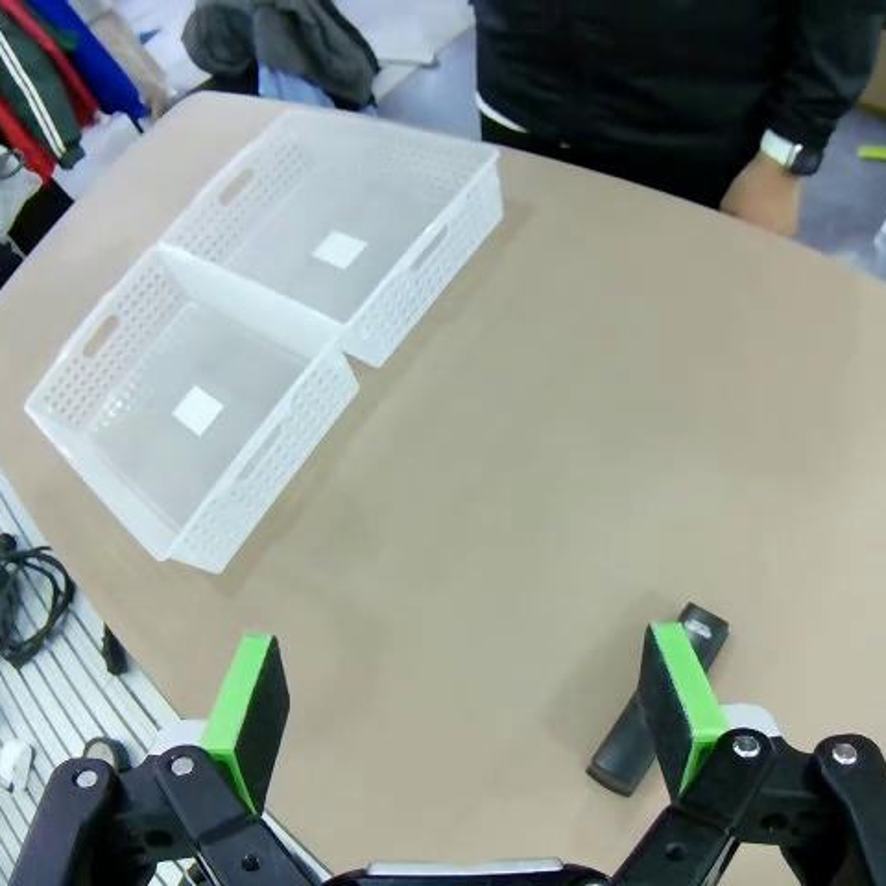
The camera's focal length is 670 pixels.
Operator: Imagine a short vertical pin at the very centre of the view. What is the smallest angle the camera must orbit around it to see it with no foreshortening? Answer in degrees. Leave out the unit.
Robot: 58
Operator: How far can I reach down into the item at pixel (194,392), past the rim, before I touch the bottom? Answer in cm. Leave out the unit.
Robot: 7.2
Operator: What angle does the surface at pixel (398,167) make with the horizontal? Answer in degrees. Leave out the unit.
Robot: 80
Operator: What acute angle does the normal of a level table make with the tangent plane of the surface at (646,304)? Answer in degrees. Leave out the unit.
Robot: 90
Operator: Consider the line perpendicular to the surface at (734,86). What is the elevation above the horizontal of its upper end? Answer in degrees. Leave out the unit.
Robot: 2
